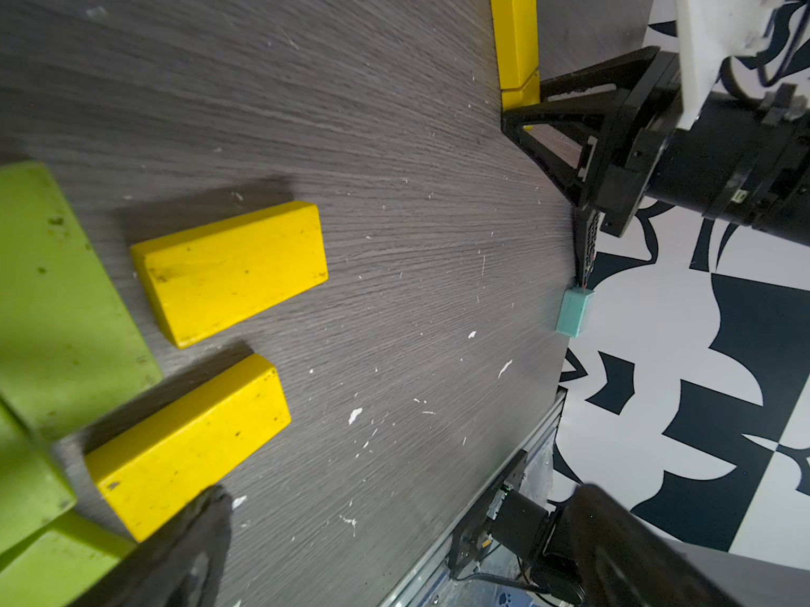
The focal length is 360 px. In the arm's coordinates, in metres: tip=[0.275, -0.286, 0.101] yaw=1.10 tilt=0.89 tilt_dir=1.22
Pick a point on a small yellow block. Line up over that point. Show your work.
Small yellow block: pixel (514, 20)
Spot straight below the gripper: (252, 402)
Gap right in the image: about 0.185 m
Gap up in the image: about 0.151 m
Image right, in the arm's axes = (cos(yaw), sin(yaw)) = (cos(1.10), sin(1.10)) = (0.454, 0.891)
Image up, in the arm's axes = (-sin(yaw), cos(yaw)) = (-0.891, 0.454)
Move = gap right * image right + gap up * image up = 0.185 * (0.454, 0.891) + 0.151 * (-0.891, 0.454) = (-0.051, 0.233) m
Target = tip + move = (0.275, -0.286) + (-0.051, 0.233) = (0.224, -0.053) m
Length of the move = sqrt((-0.051)^2 + 0.233^2) = 0.239 m
Lined up to begin with (within 0.02 m)? 0.239 >= 0.02, so no
